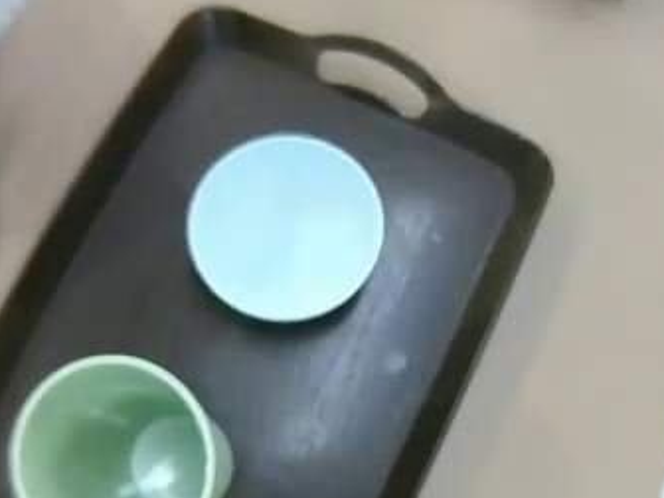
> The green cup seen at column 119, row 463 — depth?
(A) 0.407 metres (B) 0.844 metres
A
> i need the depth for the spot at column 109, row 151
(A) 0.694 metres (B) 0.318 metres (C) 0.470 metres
C
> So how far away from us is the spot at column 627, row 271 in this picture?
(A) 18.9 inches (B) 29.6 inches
A
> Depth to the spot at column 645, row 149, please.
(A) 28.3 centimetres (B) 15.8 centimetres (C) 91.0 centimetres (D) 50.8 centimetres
D
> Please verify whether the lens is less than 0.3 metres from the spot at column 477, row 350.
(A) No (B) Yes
A
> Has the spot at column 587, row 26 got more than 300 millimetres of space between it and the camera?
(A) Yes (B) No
A
